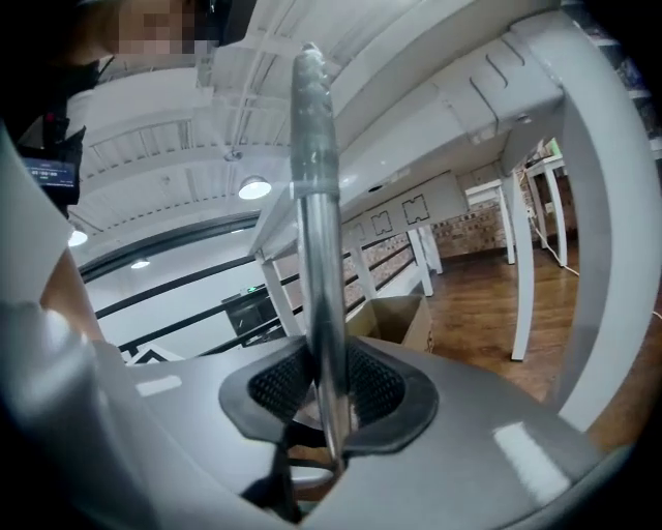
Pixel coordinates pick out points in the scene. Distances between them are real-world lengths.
From point 253,188, how far is point 434,183? About 237.6 cm.
Depth reading at point 471,305? About 79.2 cm.
How far is point 282,213 from me, looking through this camera? About 25.7 cm.
How far is point 433,235 away from point 282,213? About 191.4 cm.
Find the real distance, not the image one, between point 374,124 and point 457,174. About 41.8 cm.
Distance of point 253,188 from the lens? About 204.7 cm.
what is distance of point 434,183 to the camera About 34.7 cm.
depth from camera for point 457,174 About 33.5 cm.
